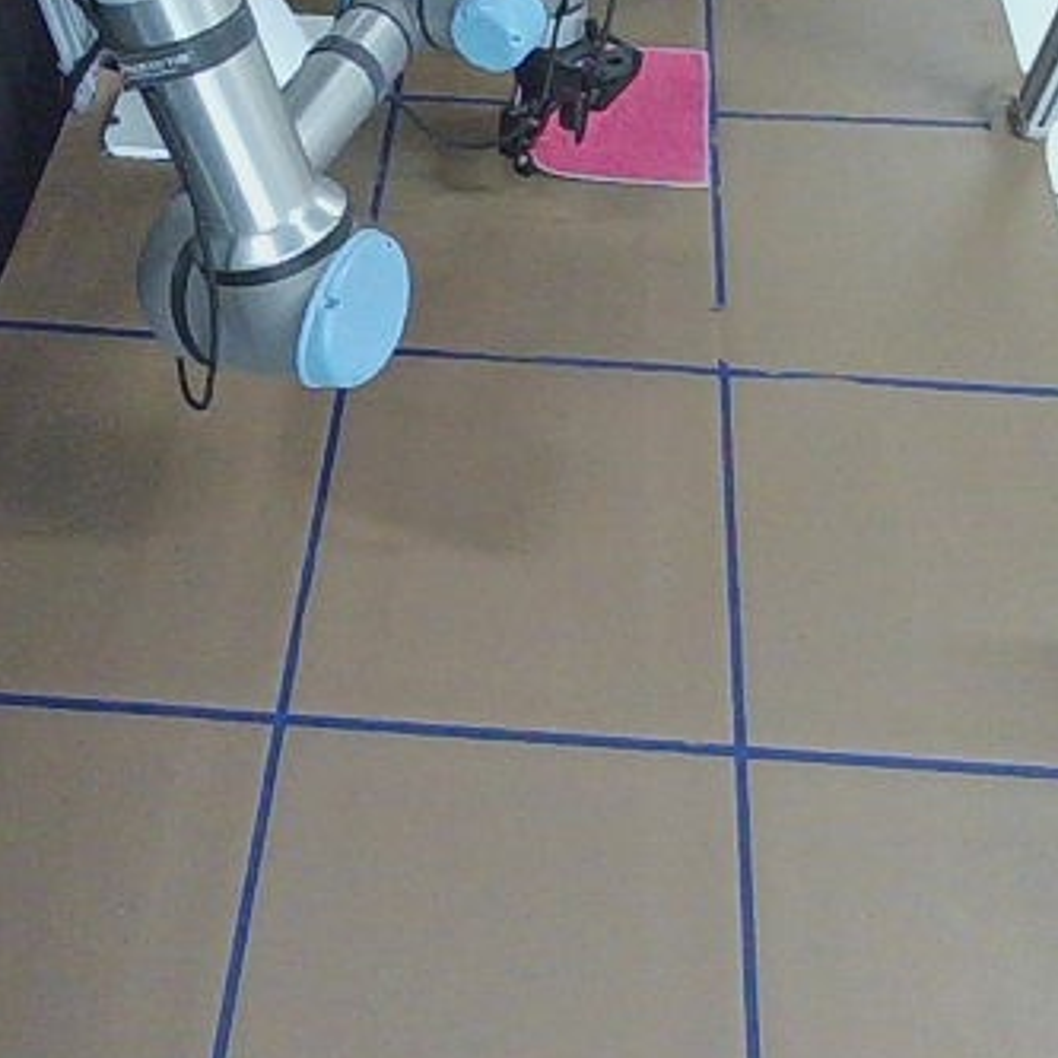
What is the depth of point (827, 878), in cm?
94.8
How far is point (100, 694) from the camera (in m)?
1.033
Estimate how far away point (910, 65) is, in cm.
151.4
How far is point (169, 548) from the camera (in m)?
1.116
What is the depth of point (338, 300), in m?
0.809
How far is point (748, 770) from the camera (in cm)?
99.7
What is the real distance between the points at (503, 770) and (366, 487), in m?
0.309
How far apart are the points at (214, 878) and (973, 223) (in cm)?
105.9
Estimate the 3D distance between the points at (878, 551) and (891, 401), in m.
0.178
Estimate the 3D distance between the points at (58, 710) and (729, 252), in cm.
84.1
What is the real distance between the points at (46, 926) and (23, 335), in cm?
61.0
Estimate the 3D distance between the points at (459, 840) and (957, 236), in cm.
87.5
